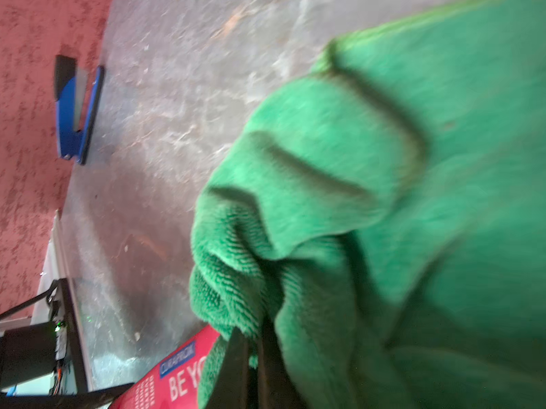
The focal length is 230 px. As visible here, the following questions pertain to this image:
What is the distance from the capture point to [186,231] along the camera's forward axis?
163 millimetres

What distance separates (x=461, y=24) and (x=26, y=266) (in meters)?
0.781

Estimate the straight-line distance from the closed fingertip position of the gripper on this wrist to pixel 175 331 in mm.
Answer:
96

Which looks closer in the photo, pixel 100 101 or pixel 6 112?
pixel 100 101

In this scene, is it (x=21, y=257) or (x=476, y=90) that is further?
(x=21, y=257)

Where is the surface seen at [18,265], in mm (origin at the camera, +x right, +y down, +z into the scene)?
(-583, 131, 480)

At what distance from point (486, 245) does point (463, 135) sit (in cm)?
2.9

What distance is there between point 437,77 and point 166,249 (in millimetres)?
185

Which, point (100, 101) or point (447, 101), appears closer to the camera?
point (447, 101)

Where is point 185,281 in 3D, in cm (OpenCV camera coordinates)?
(-6.2, 5.0, 15.8)

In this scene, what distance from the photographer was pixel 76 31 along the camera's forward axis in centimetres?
40.0

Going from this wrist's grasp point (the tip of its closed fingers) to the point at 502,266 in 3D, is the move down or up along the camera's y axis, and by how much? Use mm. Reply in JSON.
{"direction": "up", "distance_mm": 34}

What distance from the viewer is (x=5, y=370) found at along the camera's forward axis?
0.807ft

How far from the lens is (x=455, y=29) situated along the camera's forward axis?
0.072 meters

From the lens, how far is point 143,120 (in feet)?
0.762

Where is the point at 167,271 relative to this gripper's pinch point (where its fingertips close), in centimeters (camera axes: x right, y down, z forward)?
(-7.5, -0.1, 7.8)

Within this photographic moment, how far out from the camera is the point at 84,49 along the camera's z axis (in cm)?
41.7

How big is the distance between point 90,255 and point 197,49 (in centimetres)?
28.8

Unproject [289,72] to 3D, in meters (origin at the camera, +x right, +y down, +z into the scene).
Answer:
(0.008, -0.065, 0.120)

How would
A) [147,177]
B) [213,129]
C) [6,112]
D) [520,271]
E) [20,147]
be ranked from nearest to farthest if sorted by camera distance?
[520,271]
[213,129]
[147,177]
[6,112]
[20,147]

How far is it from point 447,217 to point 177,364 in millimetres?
137

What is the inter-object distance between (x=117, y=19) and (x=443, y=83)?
1.532ft

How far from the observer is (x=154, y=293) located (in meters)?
0.182

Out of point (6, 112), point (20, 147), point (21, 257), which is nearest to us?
point (6, 112)

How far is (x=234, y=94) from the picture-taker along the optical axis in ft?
0.479

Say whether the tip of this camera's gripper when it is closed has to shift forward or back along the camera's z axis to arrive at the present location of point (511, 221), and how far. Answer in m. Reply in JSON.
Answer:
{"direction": "back", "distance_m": 0.032}

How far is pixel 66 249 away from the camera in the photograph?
0.388 m
